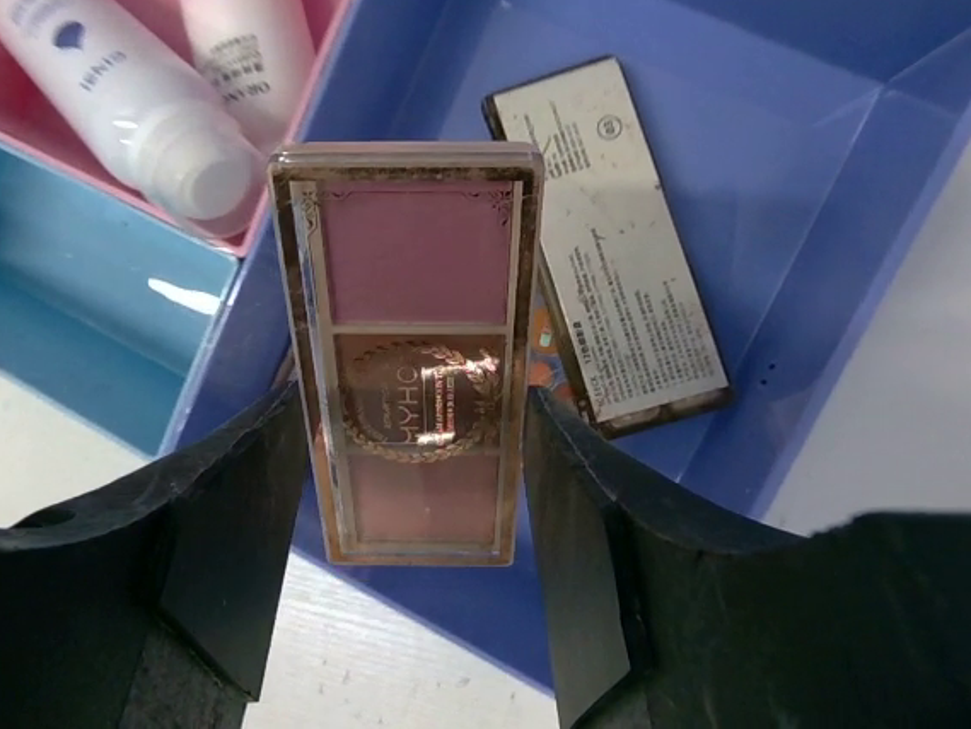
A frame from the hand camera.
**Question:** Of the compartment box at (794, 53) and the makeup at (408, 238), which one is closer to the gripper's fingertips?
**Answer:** the makeup

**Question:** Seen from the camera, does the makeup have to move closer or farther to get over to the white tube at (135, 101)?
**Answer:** farther

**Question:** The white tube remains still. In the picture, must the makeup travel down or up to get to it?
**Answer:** up

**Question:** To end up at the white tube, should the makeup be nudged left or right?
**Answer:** left

